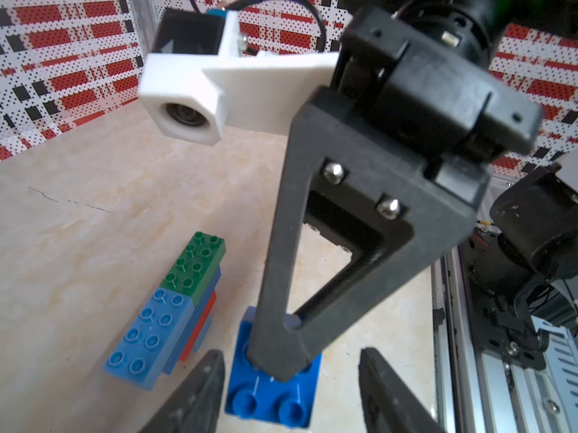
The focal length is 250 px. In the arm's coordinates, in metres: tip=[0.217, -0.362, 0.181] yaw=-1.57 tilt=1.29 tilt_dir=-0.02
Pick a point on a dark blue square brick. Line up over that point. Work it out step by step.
Dark blue square brick: at (272, 393)
Spot straight below the gripper: (290, 361)
Error right in the picture: about -0.006 m
Error up in the picture: about -0.008 m
Picture right, in the arm's axes = (cos(yaw), sin(yaw)) = (cos(-1.57), sin(-1.57)) = (0.001, -1.000)
Picture up, in the arm's axes = (-sin(yaw), cos(yaw)) = (1.000, 0.001)
Move = error right * picture right + error up * picture up = -0.006 * (0.001, -1.000) + (-0.008) * (1.000, 0.001) = (-0.008, 0.006) m
Target = tip + move = (0.217, -0.362) + (-0.008, 0.006) = (0.209, -0.356) m
Length of the move = sqrt((-0.008)^2 + 0.006^2) = 0.010 m
Already lined up (within 0.02 m)? 0.010 < 0.02, so yes
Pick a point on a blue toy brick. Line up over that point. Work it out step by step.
Blue toy brick: at (169, 316)
Spot straight below the gripper: (290, 361)
Error right in the picture: about -0.089 m
Error up in the picture: about 0.061 m
Picture right, in the arm's axes = (cos(yaw), sin(yaw)) = (cos(-1.57), sin(-1.57)) = (0.001, -1.000)
Picture up, in the arm's axes = (-sin(yaw), cos(yaw)) = (1.000, 0.001)
Move = error right * picture right + error up * picture up = -0.089 * (0.001, -1.000) + 0.061 * (1.000, 0.001) = (0.061, 0.089) m
Target = tip + move = (0.217, -0.362) + (0.061, 0.089) = (0.278, -0.273) m
Length of the move = sqrt(0.061^2 + 0.089^2) = 0.108 m
Already lined up (within 0.02 m)? 0.108 >= 0.02, so no
